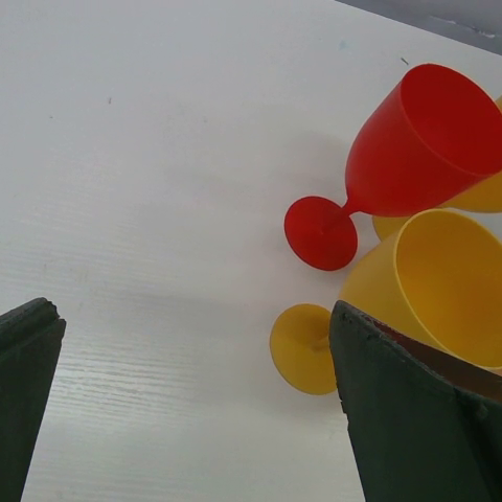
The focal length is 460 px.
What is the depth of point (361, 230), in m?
0.436
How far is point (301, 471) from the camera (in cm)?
33.6
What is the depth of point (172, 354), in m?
0.343
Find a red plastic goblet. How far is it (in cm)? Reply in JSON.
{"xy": [439, 101], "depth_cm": 30.3}
